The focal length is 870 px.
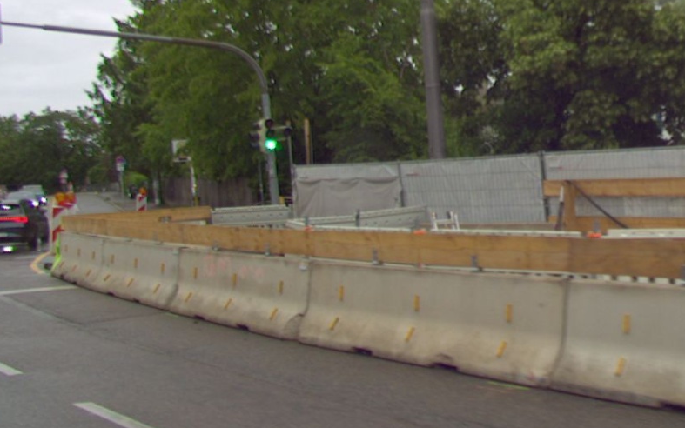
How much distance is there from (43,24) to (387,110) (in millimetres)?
9470

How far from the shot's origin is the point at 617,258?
20.2ft

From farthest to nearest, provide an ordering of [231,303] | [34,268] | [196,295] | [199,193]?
[199,193]
[34,268]
[196,295]
[231,303]

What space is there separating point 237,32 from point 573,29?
1842cm

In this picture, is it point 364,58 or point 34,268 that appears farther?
point 364,58

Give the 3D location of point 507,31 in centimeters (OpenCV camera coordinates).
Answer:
(377, -409, 1964)

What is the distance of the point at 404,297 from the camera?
26.3 ft

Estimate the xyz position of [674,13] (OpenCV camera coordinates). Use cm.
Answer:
(601, -359, 1502)

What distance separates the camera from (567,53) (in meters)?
15.5

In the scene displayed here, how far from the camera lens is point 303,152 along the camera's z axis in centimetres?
3150

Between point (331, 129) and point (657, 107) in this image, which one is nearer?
point (657, 107)

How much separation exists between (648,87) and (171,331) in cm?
1091

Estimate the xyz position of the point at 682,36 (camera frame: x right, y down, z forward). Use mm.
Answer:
(6105, -3137, 14813)

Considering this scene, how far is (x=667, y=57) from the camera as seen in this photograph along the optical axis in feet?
49.2

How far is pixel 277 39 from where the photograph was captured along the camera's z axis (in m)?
33.2

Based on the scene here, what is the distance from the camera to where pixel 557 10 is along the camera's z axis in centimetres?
1680

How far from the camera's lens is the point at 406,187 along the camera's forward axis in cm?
1743

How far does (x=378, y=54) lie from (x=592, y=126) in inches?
472

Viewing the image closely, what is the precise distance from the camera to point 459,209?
1656 centimetres

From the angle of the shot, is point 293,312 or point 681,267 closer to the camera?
point 681,267

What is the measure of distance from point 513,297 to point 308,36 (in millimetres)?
25488

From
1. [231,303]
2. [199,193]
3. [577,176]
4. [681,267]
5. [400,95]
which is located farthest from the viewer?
[199,193]

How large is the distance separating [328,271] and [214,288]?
8.44 ft
